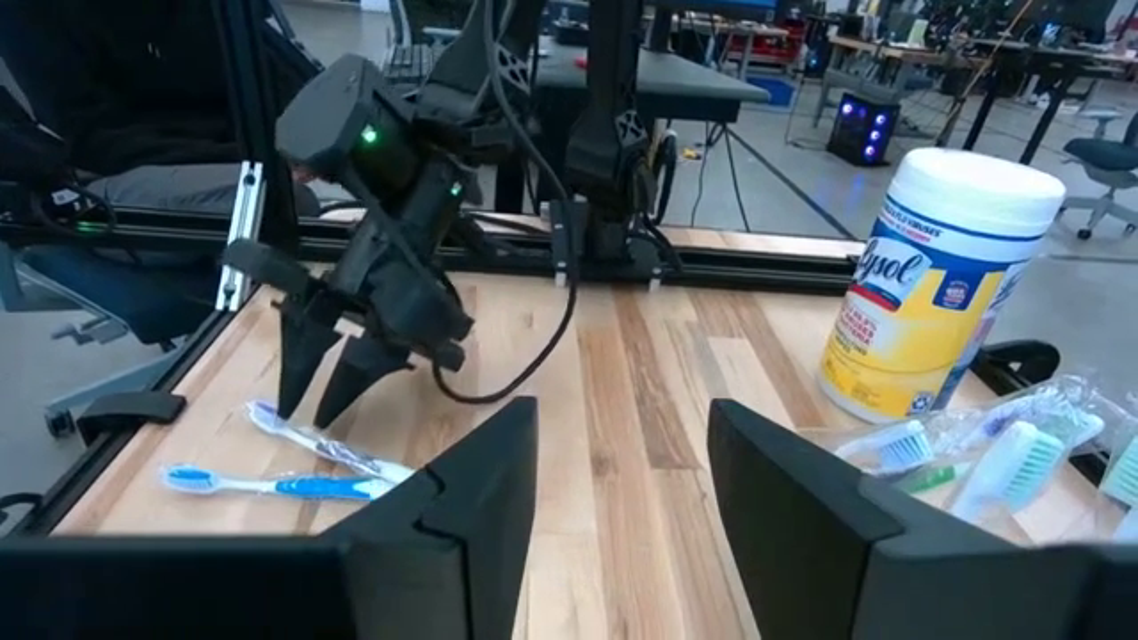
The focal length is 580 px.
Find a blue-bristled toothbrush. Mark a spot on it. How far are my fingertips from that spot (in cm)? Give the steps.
Where the fingertips would meet: at (625, 419), depth ≈ 10.9 cm
Blue-bristled toothbrush: at (898, 443), depth ≈ 23.6 cm
Forward = object depth - fingertip depth = 23.6 - 10.9 = 12.7 cm
Right of the fingertips ≈ 12.5 cm
Down from the fingertips ≈ 3.2 cm
Straight-line distance = √(forward² + right² + down²) = √(12.7² + 12.5² + 3.2²) = 18.1 cm
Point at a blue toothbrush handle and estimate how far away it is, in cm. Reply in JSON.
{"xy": [306, 488], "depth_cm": 36.7}
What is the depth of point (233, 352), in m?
0.486
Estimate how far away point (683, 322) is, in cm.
60.7
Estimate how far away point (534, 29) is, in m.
0.414
